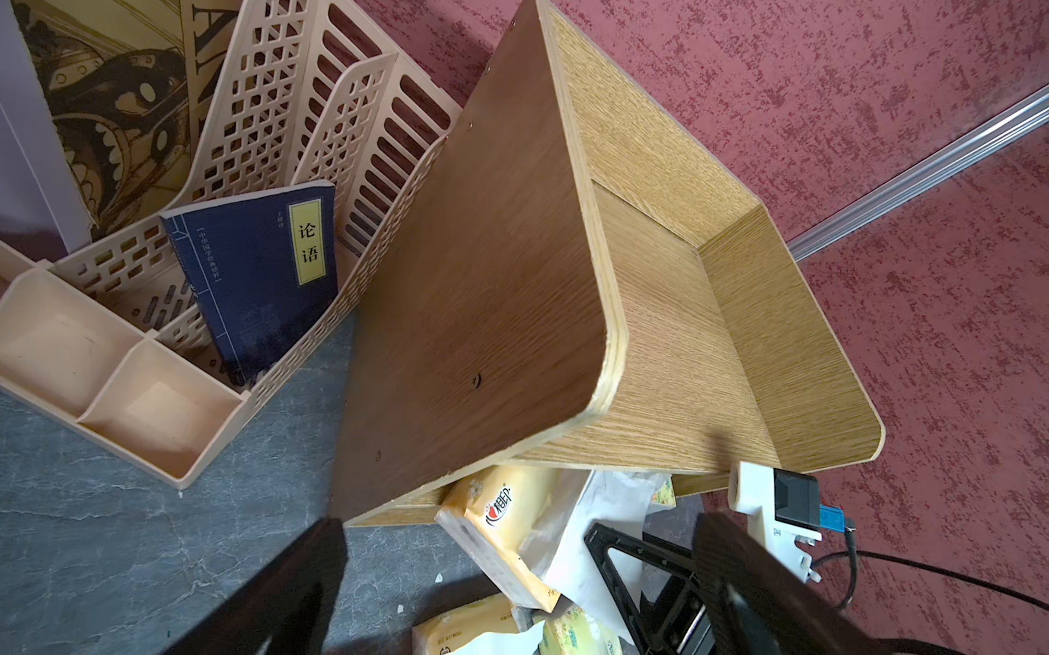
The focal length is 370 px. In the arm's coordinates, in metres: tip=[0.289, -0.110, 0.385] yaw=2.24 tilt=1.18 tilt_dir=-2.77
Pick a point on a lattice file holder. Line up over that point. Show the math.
Lattice file holder: at (369, 101)
Where the gripper would land: (286, 582)
Error right in the image ≈ -0.079 m (measured parallel to the ground, though from here the point appears right of the landing spot)
Error up in the image ≈ 0.361 m
Image right, in the arm's axes = (cos(yaw), sin(yaw)) = (cos(2.24), sin(2.24)) = (-0.620, 0.784)
Image up, in the arm's axes = (-sin(yaw), cos(yaw)) = (-0.784, -0.620)
Move = error right * image right + error up * image up = -0.079 * (-0.620, 0.784) + 0.361 * (-0.784, -0.620) = (-0.234, -0.286) m
Target = tip + move = (0.289, -0.110) + (-0.234, -0.286) = (0.055, -0.396) m
Length of the move = sqrt((-0.234)^2 + (-0.286)^2) = 0.370 m
Lined up to begin with (within 0.02 m)? 0.370 >= 0.02, so no
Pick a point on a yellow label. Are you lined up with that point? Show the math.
Yellow label: at (304, 212)
Where the gripper would land: (286, 582)
Error right in the image ≈ -0.096 m (measured parallel to the ground, though from here the point appears right of the landing spot)
Error up in the image ≈ 0.269 m
Image right, in the arm's axes = (cos(yaw), sin(yaw)) = (cos(2.24), sin(2.24)) = (-0.620, 0.784)
Image up, in the arm's axes = (-sin(yaw), cos(yaw)) = (-0.784, -0.620)
Move = error right * image right + error up * image up = -0.096 * (-0.620, 0.784) + 0.269 * (-0.784, -0.620) = (-0.151, -0.242) m
Target = tip + move = (0.289, -0.110) + (-0.151, -0.242) = (0.138, -0.352) m
Length of the move = sqrt((-0.151)^2 + (-0.242)^2) = 0.285 m
Lined up (within 0.02 m)? 0.285 >= 0.02, so no
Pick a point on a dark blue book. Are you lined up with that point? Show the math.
Dark blue book: at (253, 244)
Where the gripper would land: (286, 582)
Error right in the image ≈ -0.122 m
Error up in the image ≈ 0.230 m
Image right, in the arm's axes = (cos(yaw), sin(yaw)) = (cos(2.24), sin(2.24)) = (-0.620, 0.784)
Image up, in the arm's axes = (-sin(yaw), cos(yaw)) = (-0.784, -0.620)
Move = error right * image right + error up * image up = -0.122 * (-0.620, 0.784) + 0.230 * (-0.784, -0.620) = (-0.105, -0.238) m
Target = tip + move = (0.289, -0.110) + (-0.105, -0.238) = (0.184, -0.348) m
Length of the move = sqrt((-0.105)^2 + (-0.238)^2) = 0.260 m
Lined up (within 0.02 m)? 0.260 >= 0.02, so no
